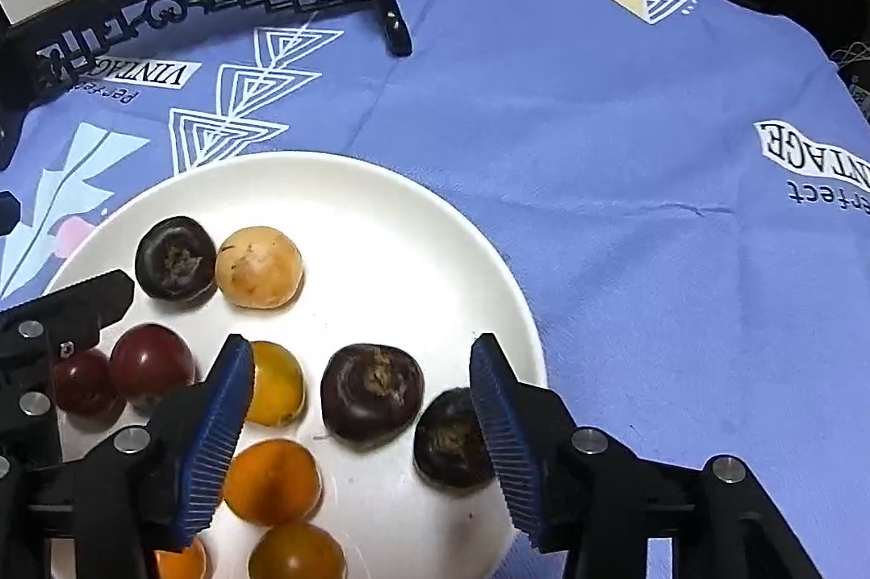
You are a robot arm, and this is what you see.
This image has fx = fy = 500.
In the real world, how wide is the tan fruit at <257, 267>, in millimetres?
around 43 mm
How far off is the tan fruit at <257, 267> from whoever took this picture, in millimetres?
around 224 mm
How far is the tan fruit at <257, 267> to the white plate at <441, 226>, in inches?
around 3.4 in
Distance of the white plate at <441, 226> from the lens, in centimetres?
around 23.1 cm
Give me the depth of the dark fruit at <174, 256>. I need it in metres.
around 0.234 m
